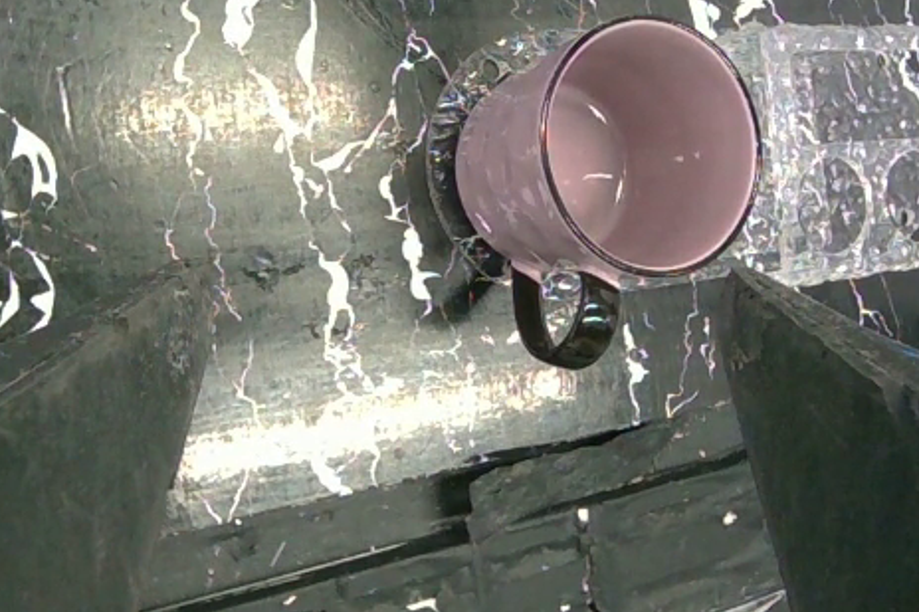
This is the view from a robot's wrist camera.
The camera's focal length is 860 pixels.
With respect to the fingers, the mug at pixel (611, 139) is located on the right.
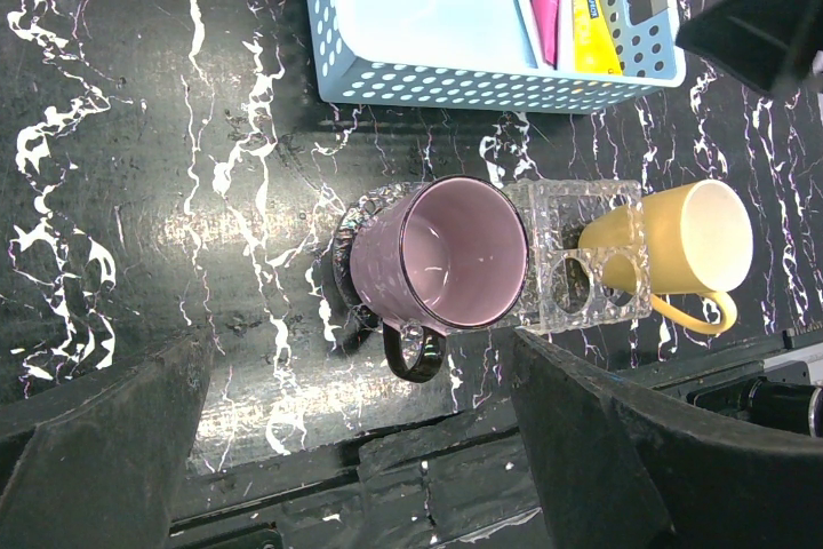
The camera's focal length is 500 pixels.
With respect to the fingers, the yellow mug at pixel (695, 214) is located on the right.
